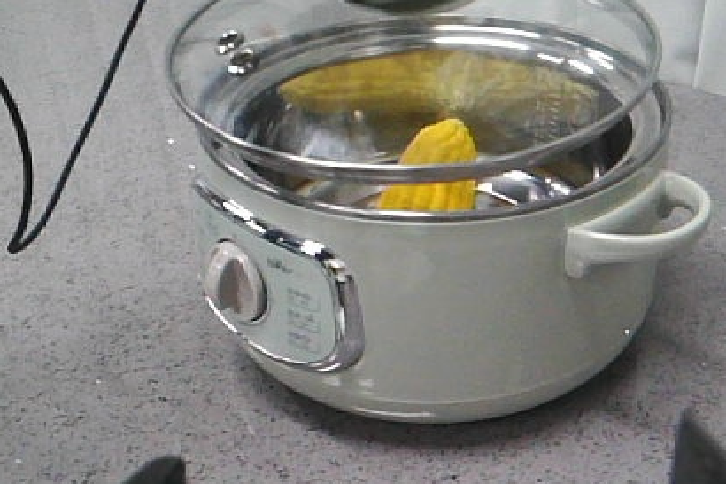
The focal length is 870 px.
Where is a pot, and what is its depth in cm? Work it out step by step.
Location: (466, 312)
Opposite edges: (199, 223), (667, 152)
Apparent size = sqrt((667 - 199)**2 + (223 - 152)**2) = 473 px
Actual size ~ 22.0 cm
Depth = focal length * actual size / apparent size = 870 * 22.0 / 473 = 40.5 cm
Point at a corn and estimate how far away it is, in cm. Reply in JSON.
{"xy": [443, 142], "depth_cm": 45.4}
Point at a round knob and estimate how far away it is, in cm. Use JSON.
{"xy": [234, 284], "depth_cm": 40.3}
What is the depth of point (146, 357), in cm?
48.9
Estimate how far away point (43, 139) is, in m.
0.708
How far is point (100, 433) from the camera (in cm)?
44.3
